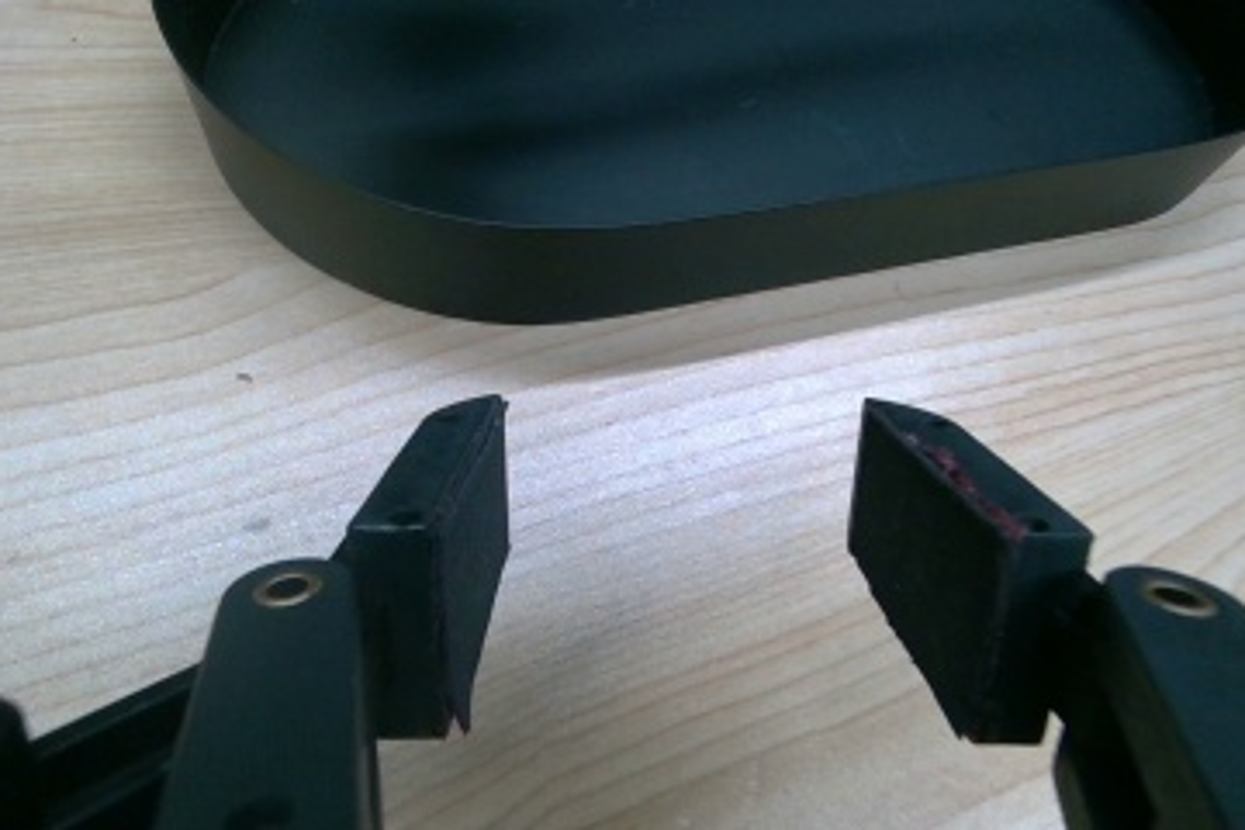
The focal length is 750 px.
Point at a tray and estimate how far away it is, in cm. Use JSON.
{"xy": [534, 164], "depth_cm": 17.7}
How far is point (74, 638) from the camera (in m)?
0.117
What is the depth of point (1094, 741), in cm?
6.4
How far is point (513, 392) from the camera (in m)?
0.149
